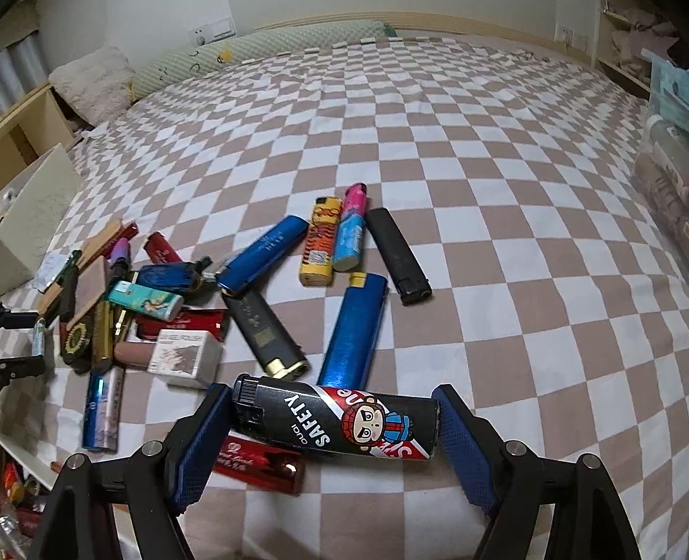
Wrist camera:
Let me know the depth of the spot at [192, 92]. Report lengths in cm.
Looks like 61.8 centimetres.

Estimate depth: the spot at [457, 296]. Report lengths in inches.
About 6.8 inches from the camera.

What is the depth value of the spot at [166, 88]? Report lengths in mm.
Around 694 millimetres.

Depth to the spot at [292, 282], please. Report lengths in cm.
That's 19.4 centimetres.

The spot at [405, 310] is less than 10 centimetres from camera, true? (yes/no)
no

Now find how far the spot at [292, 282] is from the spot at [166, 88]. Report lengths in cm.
They're about 98.8 centimetres apart.

